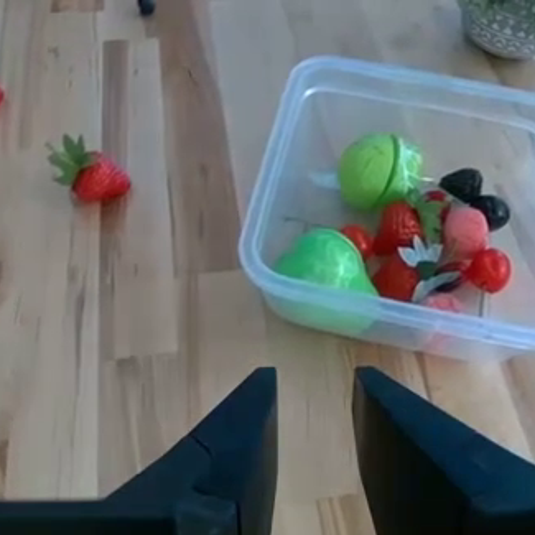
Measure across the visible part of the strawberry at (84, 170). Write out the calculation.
Real size ≈ 2.9 cm
Endpoints: (71, 186), (101, 153)
Apparent size = sqrt((101 - 71)^2 + (186 - 153)^2) = 45 px
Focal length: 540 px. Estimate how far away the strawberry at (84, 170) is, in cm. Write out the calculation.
Depth = focal length * real size / apparent size = 540 * 2.9 / 45 = 34.8 cm
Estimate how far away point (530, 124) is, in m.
0.339
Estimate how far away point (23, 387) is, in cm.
27.5
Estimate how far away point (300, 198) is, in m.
0.347
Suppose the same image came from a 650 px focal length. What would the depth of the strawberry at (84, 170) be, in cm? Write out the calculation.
Depth = focal length * real size / apparent size = 650 * 2.9 / 45 = 41.9 cm
